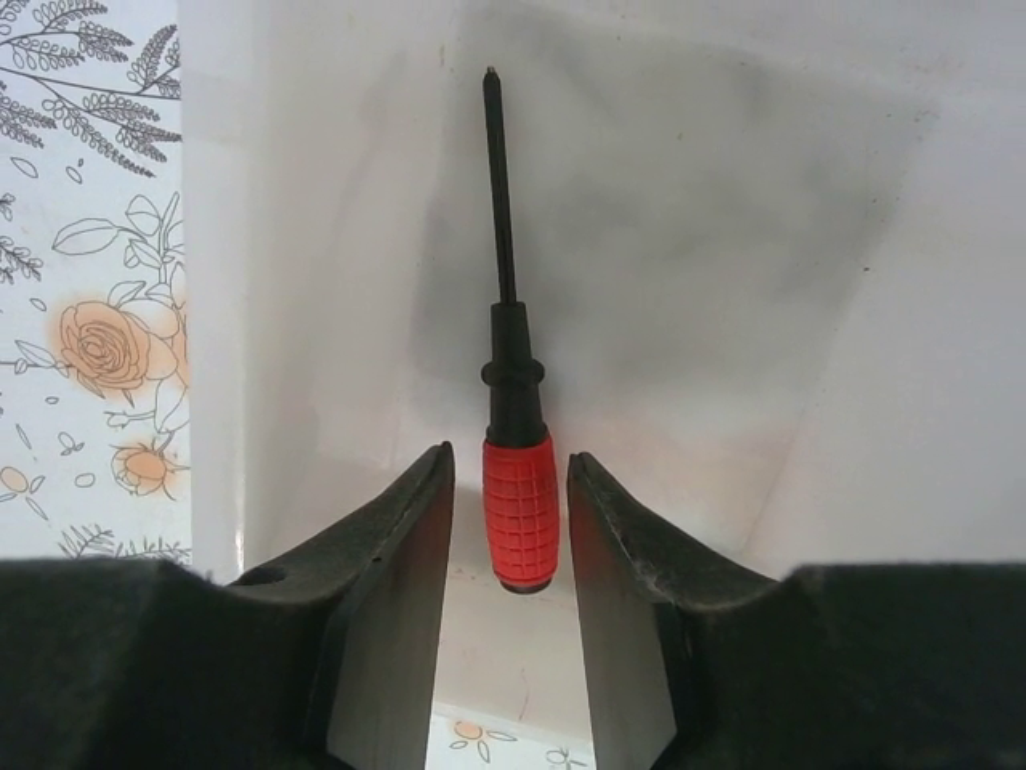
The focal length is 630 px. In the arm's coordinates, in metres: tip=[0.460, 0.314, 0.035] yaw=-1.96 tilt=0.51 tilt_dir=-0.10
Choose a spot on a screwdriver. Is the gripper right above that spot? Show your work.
Screwdriver: at (523, 512)
Going straight down, the gripper lands at: (508, 463)
Gap right in the image: about 0.004 m
Gap up in the image: about -0.009 m
Image right, in the arm's axes = (cos(yaw), sin(yaw)) = (cos(-1.96), sin(-1.96)) = (-0.379, -0.925)
Image up, in the arm's axes = (-sin(yaw), cos(yaw)) = (0.925, -0.379)
Move = gap right * image right + gap up * image up = 0.004 * (-0.379, -0.925) + (-0.009) * (0.925, -0.379) = (-0.010, 0.000) m
Target = tip + move = (0.460, 0.314) + (-0.010, 0.000) = (0.450, 0.314) m
Distance to move = sqrt((-0.010)^2 + 0.000^2) = 0.010 m
Lined up (within 0.02 m)? 0.010 < 0.02, so yes
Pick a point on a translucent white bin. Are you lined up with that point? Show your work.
Translucent white bin: at (722, 243)
Going straight down, the gripper lands at: (508, 463)
Gap right in the image: about 0.045 m
Gap up in the image: about 0.050 m
Image right, in the arm's axes = (cos(yaw), sin(yaw)) = (cos(-1.96), sin(-1.96)) = (-0.379, -0.925)
Image up, in the arm's axes = (-sin(yaw), cos(yaw)) = (0.925, -0.379)
Move = gap right * image right + gap up * image up = 0.045 * (-0.379, -0.925) + 0.050 * (0.925, -0.379) = (0.029, -0.061) m
Target = tip + move = (0.460, 0.314) + (0.029, -0.061) = (0.489, 0.253) m
Distance to move = sqrt(0.029^2 + (-0.061)^2) = 0.068 m
Lined up (within 0.02 m)? 0.068 >= 0.02, so no
